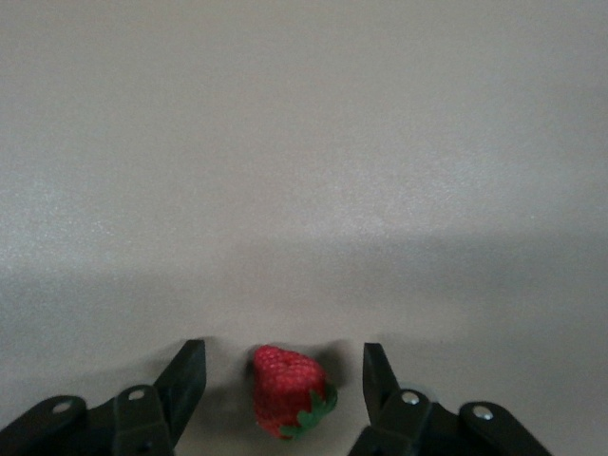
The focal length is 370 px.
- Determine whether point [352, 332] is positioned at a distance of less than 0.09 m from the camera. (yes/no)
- No
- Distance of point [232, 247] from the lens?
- Maybe 0.157 m.
